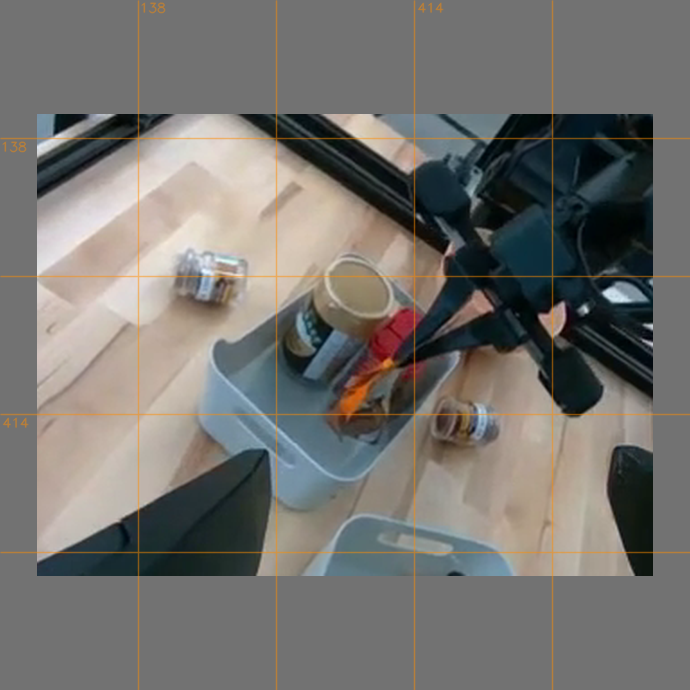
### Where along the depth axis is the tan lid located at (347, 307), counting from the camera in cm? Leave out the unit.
43.0

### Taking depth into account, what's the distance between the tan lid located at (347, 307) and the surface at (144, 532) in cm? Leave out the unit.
36.2

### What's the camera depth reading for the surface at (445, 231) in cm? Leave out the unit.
39.3

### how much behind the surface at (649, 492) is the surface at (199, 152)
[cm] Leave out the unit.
54.0

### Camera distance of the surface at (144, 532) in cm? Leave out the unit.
7.3

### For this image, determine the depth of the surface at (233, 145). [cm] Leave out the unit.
65.8

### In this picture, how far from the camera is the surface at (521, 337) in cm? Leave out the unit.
36.5

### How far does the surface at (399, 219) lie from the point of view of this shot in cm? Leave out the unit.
70.6

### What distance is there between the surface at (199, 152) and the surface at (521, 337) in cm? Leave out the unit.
42.0

